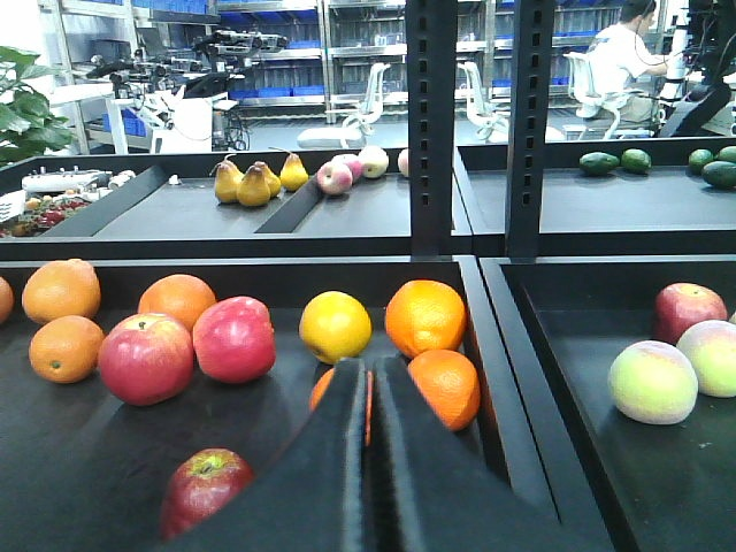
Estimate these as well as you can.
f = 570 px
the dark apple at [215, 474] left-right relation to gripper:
left
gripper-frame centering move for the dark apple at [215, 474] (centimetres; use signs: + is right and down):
[-10, 21]
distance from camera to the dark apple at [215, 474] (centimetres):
40
